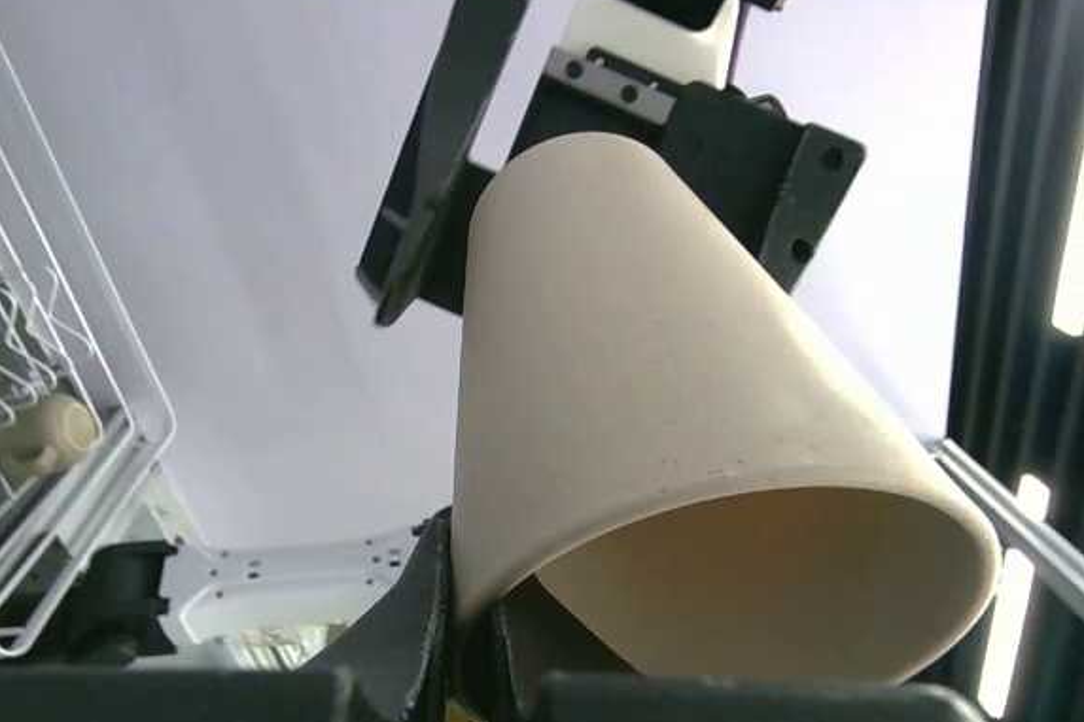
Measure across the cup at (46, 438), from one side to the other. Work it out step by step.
Real size ≈ 5.5 cm
Opposite edges: (28, 409), (65, 470)
Size in pixels = √((65 - 28)² + (470 - 409)²) = 71 px
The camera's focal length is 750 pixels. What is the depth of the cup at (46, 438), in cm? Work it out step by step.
Depth = focal length × real size / size in pixels = 750 × 5.5 / 71 = 58.1 cm
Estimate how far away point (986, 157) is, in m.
2.310
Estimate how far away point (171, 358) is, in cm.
78.7
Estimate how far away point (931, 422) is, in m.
0.877
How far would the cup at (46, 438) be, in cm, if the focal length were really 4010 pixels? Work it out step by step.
Depth = focal length × real size / size in pixels = 4010 × 5.5 / 71 = 310.6 cm
